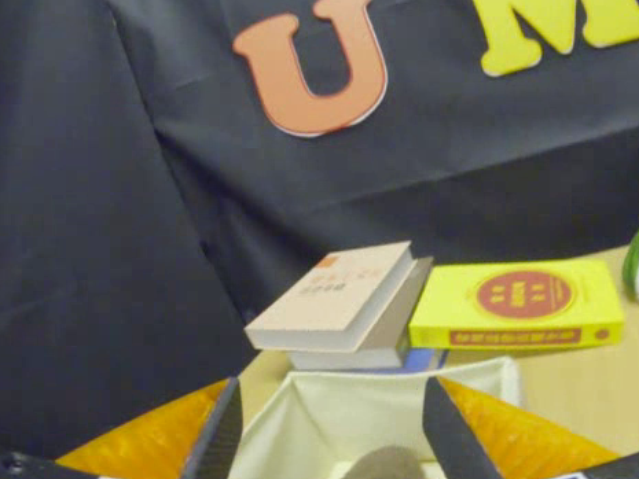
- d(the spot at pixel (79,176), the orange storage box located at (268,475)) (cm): 81.9
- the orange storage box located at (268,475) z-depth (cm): 32.8
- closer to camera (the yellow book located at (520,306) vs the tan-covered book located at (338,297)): yellow book
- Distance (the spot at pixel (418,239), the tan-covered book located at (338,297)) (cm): 32.4
